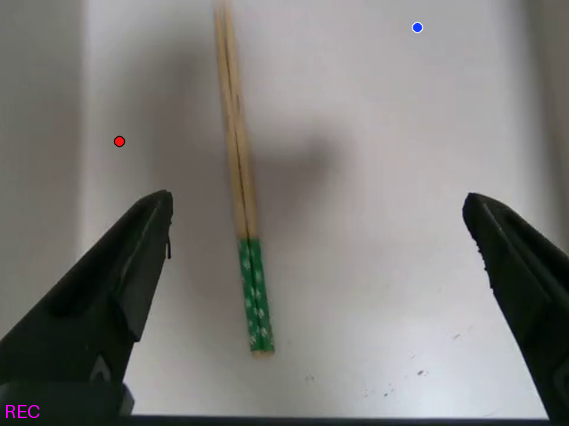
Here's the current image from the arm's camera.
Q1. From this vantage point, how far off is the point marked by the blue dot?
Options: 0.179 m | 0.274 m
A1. 0.274 m

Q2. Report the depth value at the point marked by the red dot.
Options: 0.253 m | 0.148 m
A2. 0.253 m

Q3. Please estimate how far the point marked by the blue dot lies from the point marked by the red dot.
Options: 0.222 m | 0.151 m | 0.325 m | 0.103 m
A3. 0.222 m

